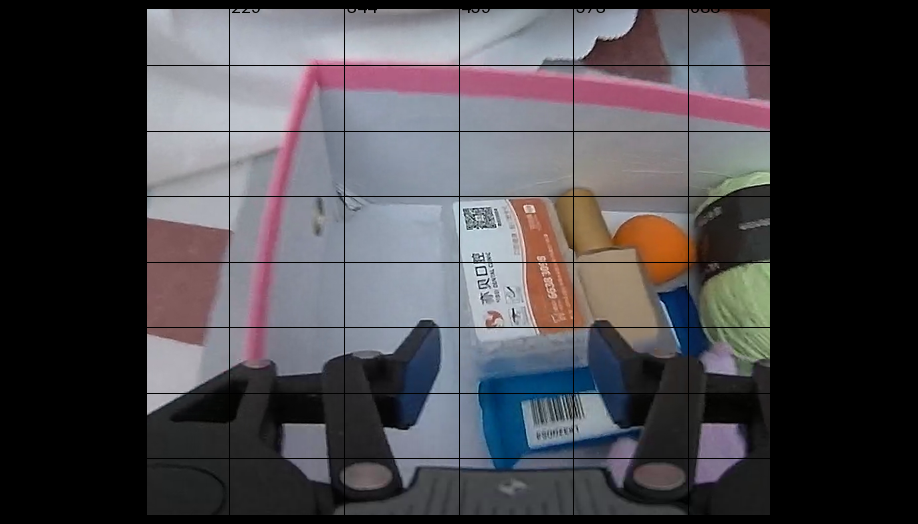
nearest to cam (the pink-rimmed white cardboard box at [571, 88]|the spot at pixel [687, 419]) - The spot at pixel [687, 419]
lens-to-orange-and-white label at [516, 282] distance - 22.2 cm
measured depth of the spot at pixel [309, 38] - 24.8 cm
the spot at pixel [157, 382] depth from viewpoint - 22.7 cm
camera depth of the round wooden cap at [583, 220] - 26.0 cm
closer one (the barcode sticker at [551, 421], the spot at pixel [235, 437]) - The spot at pixel [235, 437]
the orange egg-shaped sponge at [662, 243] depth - 24.9 cm
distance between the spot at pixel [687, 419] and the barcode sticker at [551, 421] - 15.4 cm
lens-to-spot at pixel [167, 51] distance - 21.3 cm
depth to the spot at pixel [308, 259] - 21.3 cm
